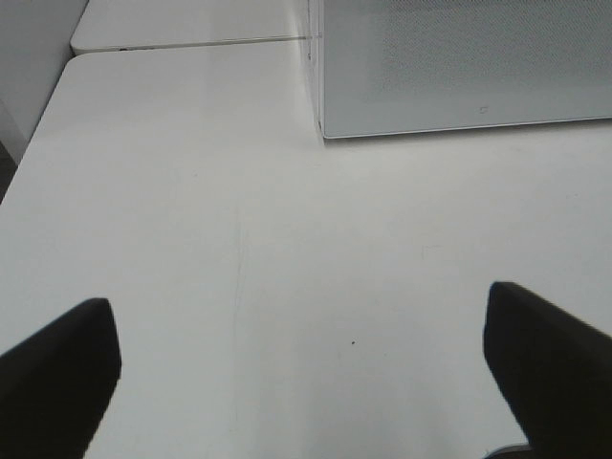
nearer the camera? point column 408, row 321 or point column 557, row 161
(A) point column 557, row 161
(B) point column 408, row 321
B

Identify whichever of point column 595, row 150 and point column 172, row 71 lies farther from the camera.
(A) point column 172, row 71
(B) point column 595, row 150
A

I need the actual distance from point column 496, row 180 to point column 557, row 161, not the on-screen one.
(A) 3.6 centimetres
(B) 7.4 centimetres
B

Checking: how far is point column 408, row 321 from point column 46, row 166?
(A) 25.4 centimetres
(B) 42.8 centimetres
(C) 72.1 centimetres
B

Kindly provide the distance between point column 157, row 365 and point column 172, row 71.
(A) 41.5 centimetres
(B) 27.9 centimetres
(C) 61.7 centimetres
A

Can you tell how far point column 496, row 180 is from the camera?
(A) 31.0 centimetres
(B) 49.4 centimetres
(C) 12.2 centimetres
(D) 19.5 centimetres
B

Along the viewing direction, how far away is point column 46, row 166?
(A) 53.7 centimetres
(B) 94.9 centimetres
A

